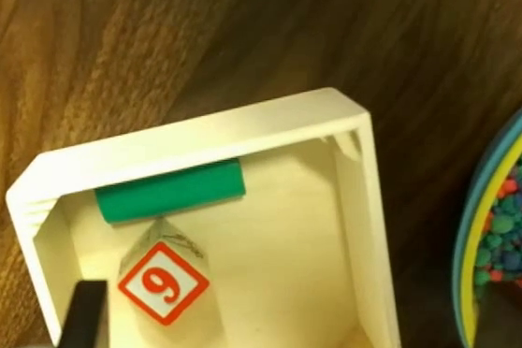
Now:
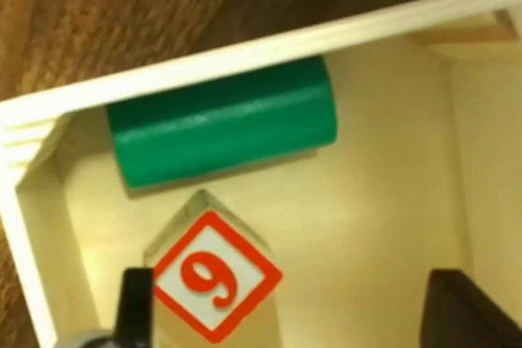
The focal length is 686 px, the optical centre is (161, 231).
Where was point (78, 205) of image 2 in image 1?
[79, 235]
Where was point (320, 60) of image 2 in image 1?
[227, 160]
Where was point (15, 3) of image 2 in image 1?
[29, 112]
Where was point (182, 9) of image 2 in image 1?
[144, 111]
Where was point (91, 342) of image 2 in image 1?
on the gripper
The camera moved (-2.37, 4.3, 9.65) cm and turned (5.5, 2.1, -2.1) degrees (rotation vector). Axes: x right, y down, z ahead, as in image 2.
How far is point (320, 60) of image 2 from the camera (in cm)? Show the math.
In image 1: (227, 160)
Lens distortion: small
Corrected for the turn = (227, 160) rotated by (-5.5, -2.1, 2.1) degrees = (203, 228)
Disparity in y = 228 - 60 = 168 px
Pixels from centre = 228 - 231 = -3 px
Depth = (focal length * move down - pixels from centre * move ahead) / disparity = (686 * 4.3 - (-3) * 9.65) / 168 = (2949.8 - (-28.95)) / 168 = 2978.75 / 168 = 17.7 cm
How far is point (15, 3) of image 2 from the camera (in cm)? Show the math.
In image 1: (29, 112)
Lens distortion: small
Corrected for the turn = (29, 112) rotated by (-5.5, -2.1, 2.1) degrees = (8, 173)
Disparity in y = 173 - 3 = 170 px
Pixels from centre = 173 - 231 = -58 px
Depth = (focal length * move down - pixels from centre * move ahead) / disparity = (686 * 4.3 - (-58) * 9.65) / 170 = (2949.8 - (-559.7)) / 170 = 3509.5 / 170 = 20.6 cm
